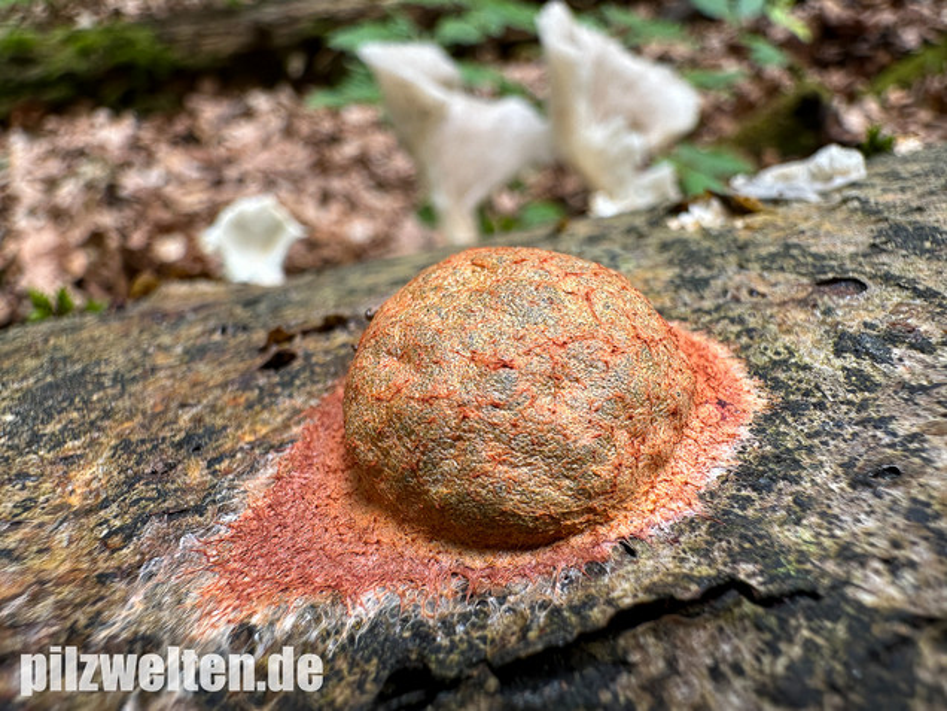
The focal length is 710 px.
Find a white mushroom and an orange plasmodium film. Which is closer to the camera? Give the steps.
White mushroom: at (454, 131), depth ≈ 15.9 cm
Orange plasmodium film: at (492, 435), depth ≈ 6.9 cm
Depths: 6.9 < 15.9
Closer to the camera: orange plasmodium film
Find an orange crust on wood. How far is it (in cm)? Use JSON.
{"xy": [410, 547], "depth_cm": 7.1}
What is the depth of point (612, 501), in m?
0.07
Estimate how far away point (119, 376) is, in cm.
9.5
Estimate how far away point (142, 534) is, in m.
0.07
